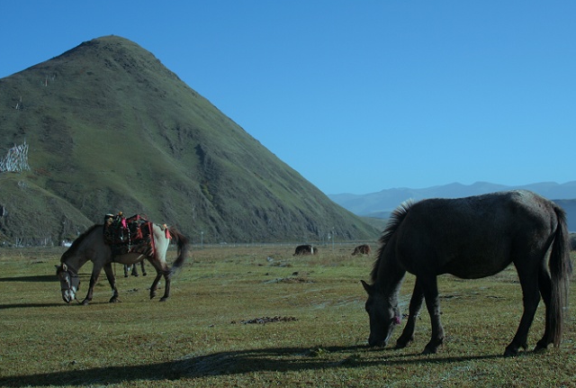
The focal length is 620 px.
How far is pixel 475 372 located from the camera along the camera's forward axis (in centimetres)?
960

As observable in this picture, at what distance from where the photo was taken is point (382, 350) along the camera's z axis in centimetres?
1163

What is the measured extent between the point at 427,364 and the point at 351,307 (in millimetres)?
8639

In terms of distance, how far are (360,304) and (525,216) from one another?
30.5 ft

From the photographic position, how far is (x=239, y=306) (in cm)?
2051

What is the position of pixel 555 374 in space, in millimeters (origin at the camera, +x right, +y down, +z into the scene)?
(3929, 2656, 9237)

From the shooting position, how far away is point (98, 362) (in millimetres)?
11885

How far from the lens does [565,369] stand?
947cm

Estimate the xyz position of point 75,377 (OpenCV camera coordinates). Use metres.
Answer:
(-3.68, 3.18, 10.76)

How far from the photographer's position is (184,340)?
13.6m

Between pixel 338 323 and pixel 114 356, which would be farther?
pixel 338 323

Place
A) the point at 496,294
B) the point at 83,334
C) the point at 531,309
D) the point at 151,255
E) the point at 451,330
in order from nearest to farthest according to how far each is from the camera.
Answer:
1. the point at 531,309
2. the point at 451,330
3. the point at 83,334
4. the point at 496,294
5. the point at 151,255

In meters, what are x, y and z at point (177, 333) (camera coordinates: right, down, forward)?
(-2.59, 3.28, 14.64)

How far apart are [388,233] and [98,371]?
19.8ft

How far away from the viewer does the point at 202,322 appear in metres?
16.9

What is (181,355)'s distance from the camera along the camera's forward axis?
1215 centimetres

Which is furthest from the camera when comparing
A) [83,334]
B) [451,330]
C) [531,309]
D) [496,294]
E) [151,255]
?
[151,255]

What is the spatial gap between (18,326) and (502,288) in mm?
15605

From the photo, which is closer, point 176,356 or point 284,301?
point 176,356

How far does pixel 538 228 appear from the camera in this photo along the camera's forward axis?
35.0ft

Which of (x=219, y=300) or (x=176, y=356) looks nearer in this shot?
(x=176, y=356)

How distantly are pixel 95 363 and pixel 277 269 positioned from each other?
1092 inches

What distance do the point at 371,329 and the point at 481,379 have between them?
10.0 feet
